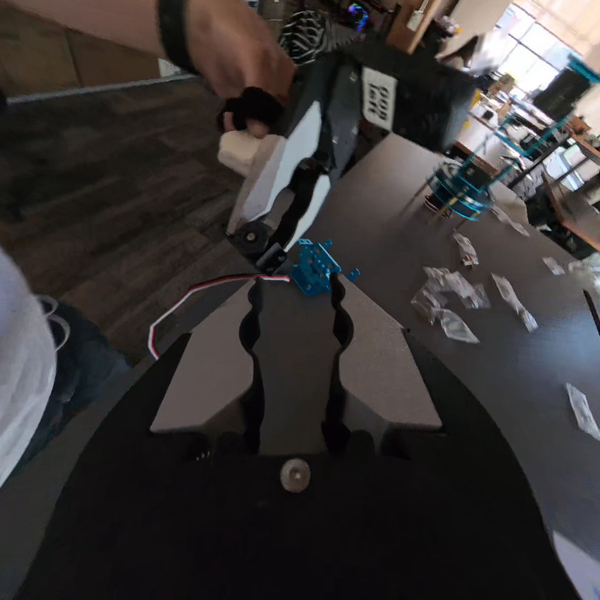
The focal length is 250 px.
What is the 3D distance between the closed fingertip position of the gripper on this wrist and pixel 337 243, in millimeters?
199

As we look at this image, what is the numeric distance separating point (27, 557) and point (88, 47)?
2761 millimetres

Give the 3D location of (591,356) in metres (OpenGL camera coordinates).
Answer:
(0.509, -0.098, -0.440)

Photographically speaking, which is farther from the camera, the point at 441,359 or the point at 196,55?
the point at 441,359

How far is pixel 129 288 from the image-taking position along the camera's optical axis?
1.220 m

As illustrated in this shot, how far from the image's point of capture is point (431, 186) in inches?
17.25

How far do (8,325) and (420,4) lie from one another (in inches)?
153.58

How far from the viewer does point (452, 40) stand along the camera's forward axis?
4.733 m

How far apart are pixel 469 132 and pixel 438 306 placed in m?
2.930

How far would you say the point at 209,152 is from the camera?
1992mm

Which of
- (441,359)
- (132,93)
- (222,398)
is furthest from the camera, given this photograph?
(132,93)

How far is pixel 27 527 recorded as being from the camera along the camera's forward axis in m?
0.126

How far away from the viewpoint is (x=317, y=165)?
8.26 inches

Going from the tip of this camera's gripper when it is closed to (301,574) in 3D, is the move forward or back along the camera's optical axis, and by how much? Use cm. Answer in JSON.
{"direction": "back", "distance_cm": 11.4}

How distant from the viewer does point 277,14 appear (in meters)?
2.949

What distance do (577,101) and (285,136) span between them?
1.404ft

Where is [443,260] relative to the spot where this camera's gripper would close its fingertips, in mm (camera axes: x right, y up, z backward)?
(241, 53, -265)

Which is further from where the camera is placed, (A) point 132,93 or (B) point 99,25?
(A) point 132,93

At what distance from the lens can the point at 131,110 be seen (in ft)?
6.283

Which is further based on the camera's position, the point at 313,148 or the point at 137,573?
the point at 313,148

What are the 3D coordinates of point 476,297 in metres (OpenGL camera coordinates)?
(0.278, 0.004, -0.396)

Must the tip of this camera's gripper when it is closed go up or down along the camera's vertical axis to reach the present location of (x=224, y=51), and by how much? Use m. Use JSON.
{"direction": "up", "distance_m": 0.173}

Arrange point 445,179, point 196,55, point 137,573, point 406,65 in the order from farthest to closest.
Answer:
point 445,179 → point 196,55 → point 406,65 → point 137,573

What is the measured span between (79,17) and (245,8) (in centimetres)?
15.2

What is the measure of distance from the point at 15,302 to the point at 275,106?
0.258 m

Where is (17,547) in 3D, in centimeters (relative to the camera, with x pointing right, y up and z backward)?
(-13.7, -12.0, -12.2)

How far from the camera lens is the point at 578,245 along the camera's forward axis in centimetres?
222.8
